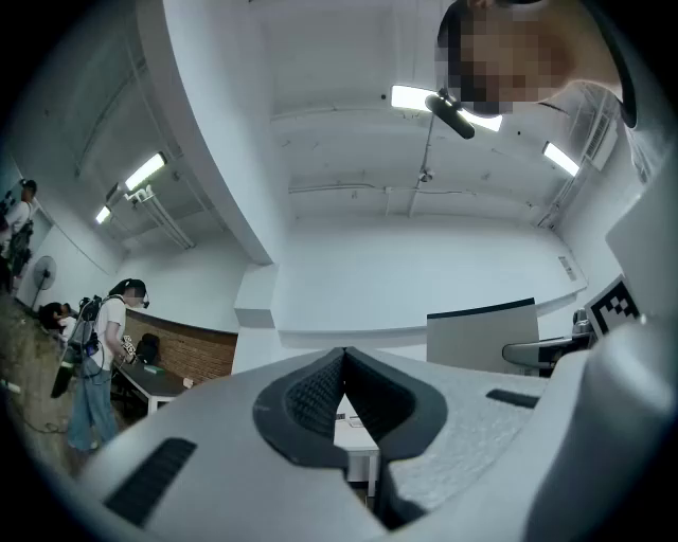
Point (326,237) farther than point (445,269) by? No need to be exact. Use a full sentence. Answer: Point (326,237) is more remote from the camera than point (445,269) by 40 cm.
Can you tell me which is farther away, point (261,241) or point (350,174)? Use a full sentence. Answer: Of point (261,241) and point (350,174), the one farther from the camera is point (350,174).
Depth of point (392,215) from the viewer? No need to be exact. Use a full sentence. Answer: The z-distance from the camera to point (392,215) is 227 cm.
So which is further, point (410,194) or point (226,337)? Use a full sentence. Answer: Between point (410,194) and point (226,337), the object deeper in the scene is point (410,194).
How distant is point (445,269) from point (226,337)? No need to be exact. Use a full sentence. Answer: The segment joining point (226,337) and point (445,269) has a length of 270 cm.
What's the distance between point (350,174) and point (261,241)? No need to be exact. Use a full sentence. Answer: Taking depth into account, point (350,174) and point (261,241) are 153 cm apart.
